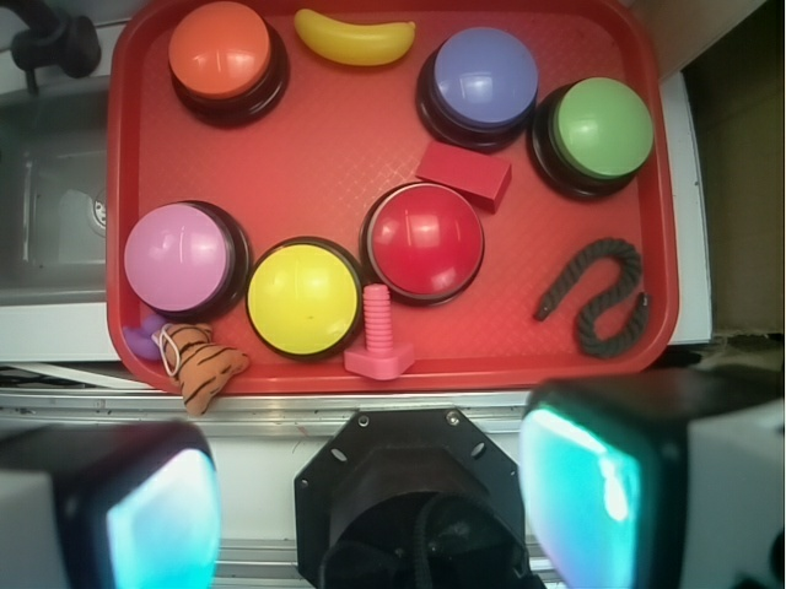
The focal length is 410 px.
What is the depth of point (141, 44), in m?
0.29
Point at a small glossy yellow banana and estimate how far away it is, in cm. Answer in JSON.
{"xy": [354, 37], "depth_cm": 27.7}
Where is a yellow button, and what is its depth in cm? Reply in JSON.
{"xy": [303, 296], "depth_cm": 26.2}
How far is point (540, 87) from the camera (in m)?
0.30
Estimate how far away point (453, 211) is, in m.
0.27
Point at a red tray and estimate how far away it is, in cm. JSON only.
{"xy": [333, 147], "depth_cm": 29.3}
